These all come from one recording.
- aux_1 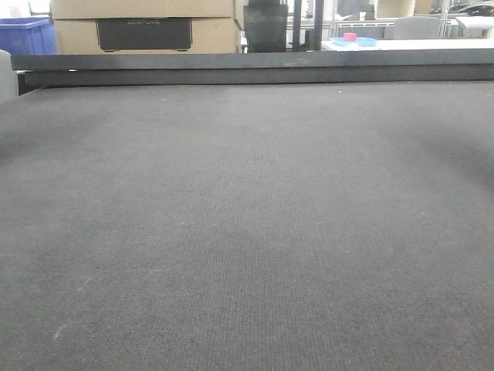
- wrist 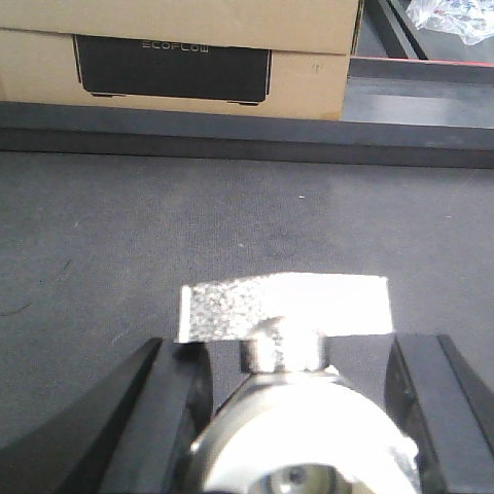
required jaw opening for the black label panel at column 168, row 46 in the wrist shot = 7.4 centimeters
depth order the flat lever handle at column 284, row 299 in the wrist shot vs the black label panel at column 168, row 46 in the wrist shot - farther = the black label panel
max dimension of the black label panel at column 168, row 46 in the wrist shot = 25.0 centimeters
